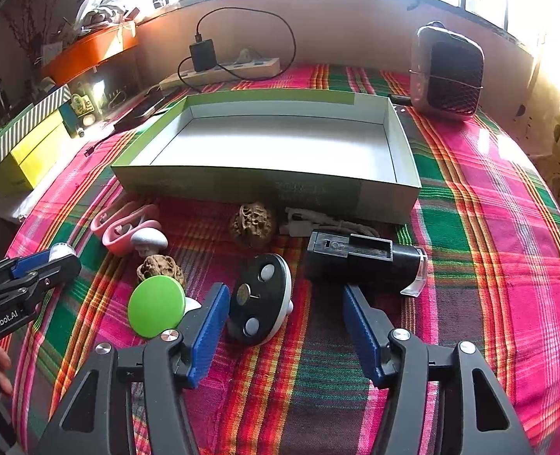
How far is the spot at (158,240) from where the picture was taken? (Unit: millimeters) Tell me briefly. 135 mm.
How far is the spot at (321,367) from where the picture was taken? (Unit: millimeters) Tell me briefly. It's about 101 mm away.
Tell me the distance from the viewpoint to the spot at (481,167). (Unit: millimeters) Tell me briefly. Roughly 187 mm.
